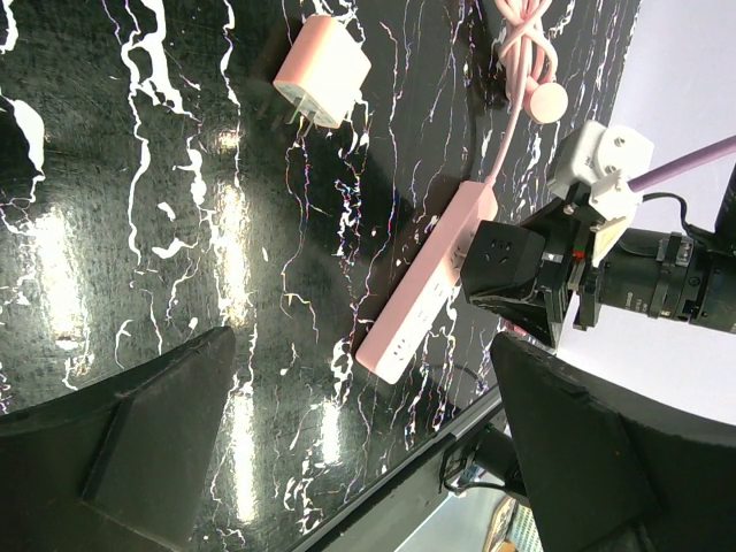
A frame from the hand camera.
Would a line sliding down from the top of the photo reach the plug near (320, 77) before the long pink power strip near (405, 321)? Yes.
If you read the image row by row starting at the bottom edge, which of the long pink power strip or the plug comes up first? The long pink power strip.
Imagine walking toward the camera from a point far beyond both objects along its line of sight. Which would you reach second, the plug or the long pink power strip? The plug.
